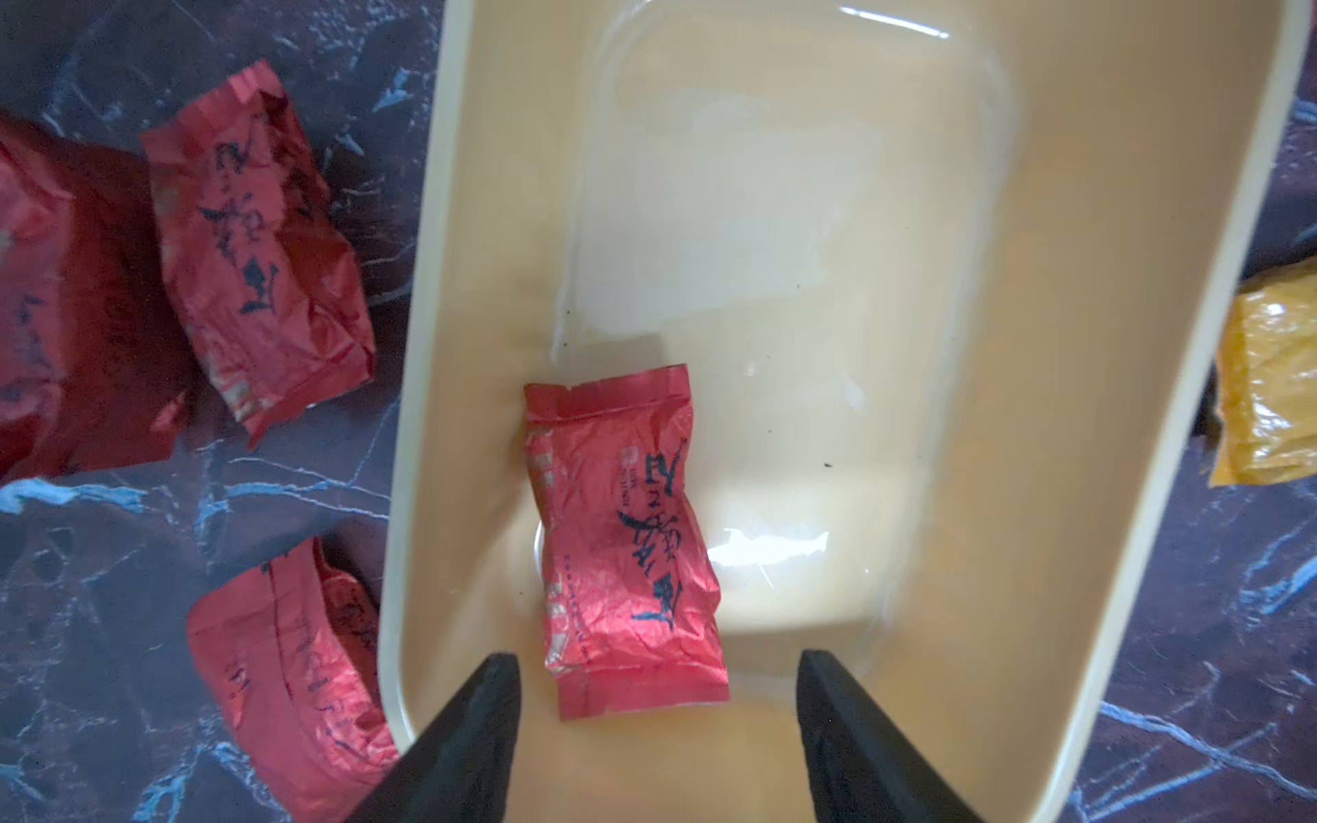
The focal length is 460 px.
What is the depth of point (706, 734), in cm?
15.3
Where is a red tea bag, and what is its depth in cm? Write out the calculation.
Location: (633, 649)
Opposite edges: (543, 552), (699, 533)
Apparent size = √((699 − 543)² + (552 − 533)²) = 157 px
True size ≈ 4.6 cm
Depth = focal length × true size / apparent size = 460 × 4.6 / 157 = 13.5 cm
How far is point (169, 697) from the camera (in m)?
0.184
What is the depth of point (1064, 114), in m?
0.127
